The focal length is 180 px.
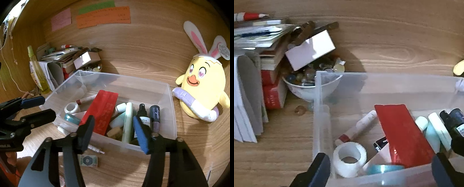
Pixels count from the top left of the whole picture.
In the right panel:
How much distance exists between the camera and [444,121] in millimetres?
249

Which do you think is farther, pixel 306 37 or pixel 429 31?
pixel 429 31

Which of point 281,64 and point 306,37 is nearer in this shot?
point 306,37

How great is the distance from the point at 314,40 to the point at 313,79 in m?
0.059

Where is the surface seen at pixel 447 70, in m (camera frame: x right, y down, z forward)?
(0.247, -0.063, 0.396)

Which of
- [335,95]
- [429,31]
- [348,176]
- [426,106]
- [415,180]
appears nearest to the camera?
[415,180]

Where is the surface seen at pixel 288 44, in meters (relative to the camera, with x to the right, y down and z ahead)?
(-0.102, -0.081, 0.275)

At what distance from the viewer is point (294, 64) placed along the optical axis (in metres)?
0.264

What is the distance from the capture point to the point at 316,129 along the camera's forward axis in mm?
159

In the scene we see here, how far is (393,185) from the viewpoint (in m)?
0.141

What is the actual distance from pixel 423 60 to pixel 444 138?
0.701 ft

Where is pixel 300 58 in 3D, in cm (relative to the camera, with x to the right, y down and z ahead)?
(-7.5, -5.4, 26.3)

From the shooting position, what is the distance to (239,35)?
200 mm

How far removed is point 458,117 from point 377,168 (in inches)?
7.34

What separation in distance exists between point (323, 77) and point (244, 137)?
0.149m

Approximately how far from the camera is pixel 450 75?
0.403 meters

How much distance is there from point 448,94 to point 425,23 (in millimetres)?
156

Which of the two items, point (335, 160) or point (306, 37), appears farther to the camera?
point (306, 37)

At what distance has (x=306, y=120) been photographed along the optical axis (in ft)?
0.906

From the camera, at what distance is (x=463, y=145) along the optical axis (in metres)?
0.133

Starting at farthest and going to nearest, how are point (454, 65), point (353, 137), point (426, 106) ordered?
point (454, 65) > point (426, 106) > point (353, 137)

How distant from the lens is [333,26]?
285 mm

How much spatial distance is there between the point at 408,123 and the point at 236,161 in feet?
0.834
